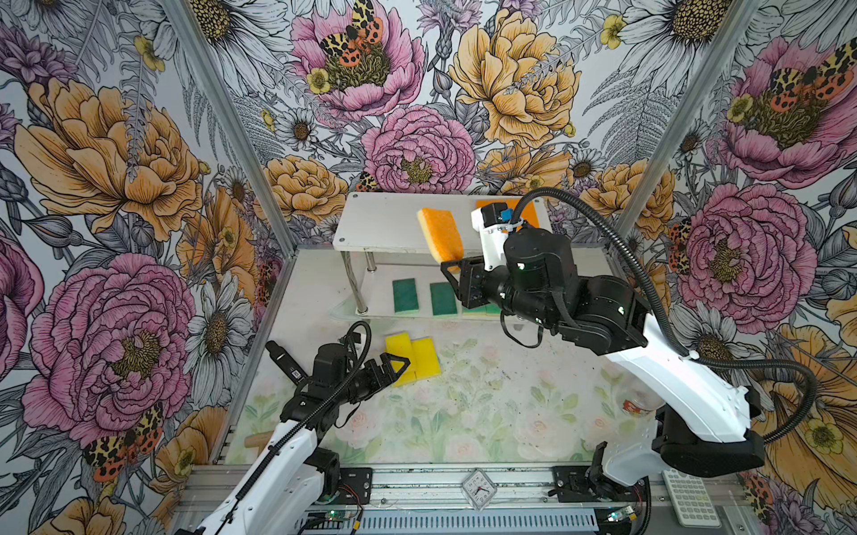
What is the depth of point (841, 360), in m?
0.571
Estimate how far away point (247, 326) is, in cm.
101.1
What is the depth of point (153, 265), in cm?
67.5
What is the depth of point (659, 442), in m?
0.486
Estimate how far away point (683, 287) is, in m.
0.938
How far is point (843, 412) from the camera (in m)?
0.566
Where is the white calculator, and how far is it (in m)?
(688, 503), 0.717 m
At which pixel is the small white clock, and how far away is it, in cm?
(477, 487), 73.6 cm
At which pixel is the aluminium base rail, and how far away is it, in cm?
(407, 500), 74.4 cm
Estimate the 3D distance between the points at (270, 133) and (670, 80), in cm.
107.5
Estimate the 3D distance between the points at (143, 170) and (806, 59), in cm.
126.5
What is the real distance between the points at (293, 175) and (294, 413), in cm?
76.7
